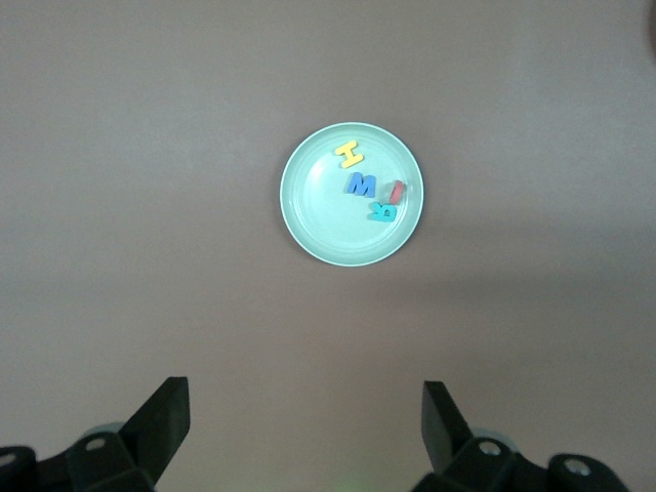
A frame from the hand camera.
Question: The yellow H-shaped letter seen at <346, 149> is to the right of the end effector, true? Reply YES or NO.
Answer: YES

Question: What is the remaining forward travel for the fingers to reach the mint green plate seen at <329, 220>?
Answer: 42.6 cm

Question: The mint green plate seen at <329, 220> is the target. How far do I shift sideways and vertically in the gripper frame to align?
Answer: right by 0.7 cm and up by 6.8 cm

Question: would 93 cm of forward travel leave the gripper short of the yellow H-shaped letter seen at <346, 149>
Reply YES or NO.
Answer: NO

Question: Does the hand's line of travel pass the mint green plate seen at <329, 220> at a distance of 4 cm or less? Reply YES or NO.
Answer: NO

